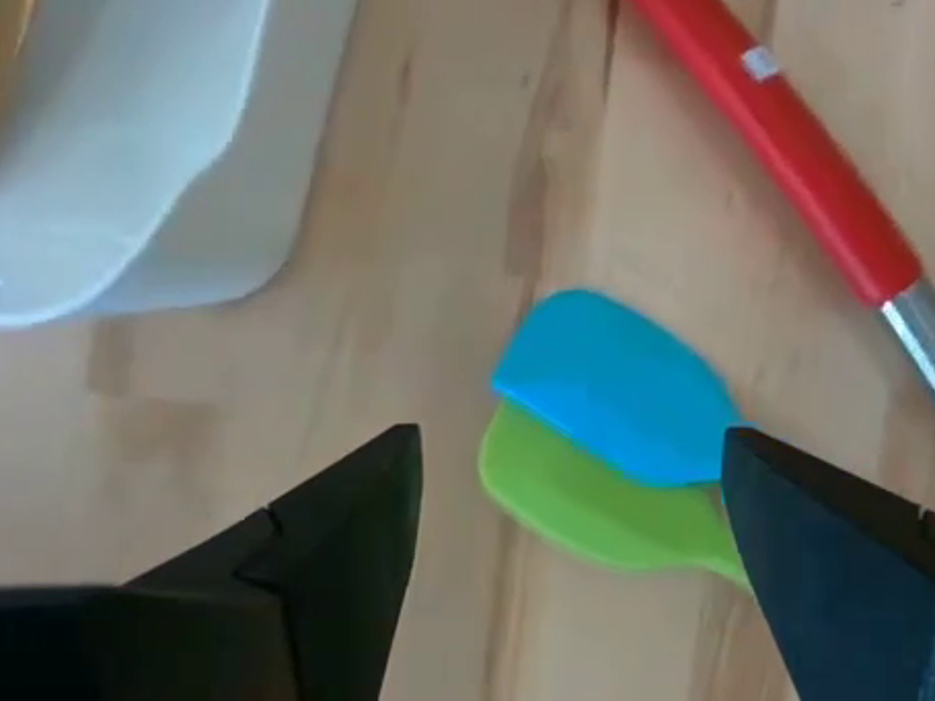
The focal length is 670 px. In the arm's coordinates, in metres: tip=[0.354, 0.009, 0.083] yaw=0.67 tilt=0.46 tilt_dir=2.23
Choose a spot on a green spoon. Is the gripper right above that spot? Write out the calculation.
Green spoon: at (590, 504)
Where the gripper would land: (552, 437)
Gap right in the image ≈ 0.011 m
Gap up in the image ≈ -0.017 m
Image right, in the arm's axes = (cos(yaw), sin(yaw)) = (cos(0.67), sin(0.67)) = (0.784, 0.621)
Image up, in the arm's axes = (-sin(yaw), cos(yaw)) = (-0.621, 0.784)
Move = gap right * image right + gap up * image up = 0.011 * (0.784, 0.621) + (-0.017) * (-0.621, 0.784) = (0.019, -0.006) m
New position = tip + move = (0.354, 0.009) + (0.019, -0.006) = (0.373, 0.003) m
Distance to move = sqrt(0.019^2 + (-0.006)^2) = 0.01992 m
Lined up (within 0.02 m)? 0.01992 < 0.02, so yes
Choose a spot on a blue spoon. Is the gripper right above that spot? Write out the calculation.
Blue spoon: at (621, 385)
Where the gripper would land: (552, 437)
Gap right in the image ≈ 0.018 m
Gap up in the image ≈ 0.014 m
Image right, in the arm's axes = (cos(yaw), sin(yaw)) = (cos(0.67), sin(0.67)) = (0.784, 0.621)
Image up, in the arm's axes = (-sin(yaw), cos(yaw)) = (-0.621, 0.784)
Move = gap right * image right + gap up * image up = 0.018 * (0.784, 0.621) + 0.014 * (-0.621, 0.784) = (0.005, 0.022) m
New position = tip + move = (0.354, 0.009) + (0.005, 0.022) = (0.359, 0.031) m
Distance to move = sqrt(0.005^2 + 0.022^2) = 0.023 m
Lined up (within 0.02 m)? 0.023 >= 0.02, so no
